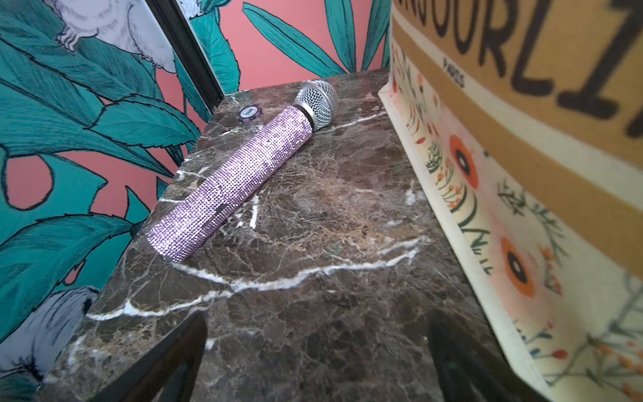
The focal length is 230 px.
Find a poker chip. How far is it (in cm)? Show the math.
Position in the image: (251, 112)
Opposite edges: (238, 118), (261, 108)
Apparent size = √((261 - 238)² + (118 - 108)²) = 25 px
Real size ≈ 3.8 cm
Distance from the camera = focal length · real size / apparent size = 230 · 3.8 / 25 = 35.0 cm
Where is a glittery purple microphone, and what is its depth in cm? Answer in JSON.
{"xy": [197, 216], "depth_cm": 20.0}
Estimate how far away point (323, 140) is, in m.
0.274
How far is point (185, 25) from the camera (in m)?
0.366
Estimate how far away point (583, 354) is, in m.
0.091
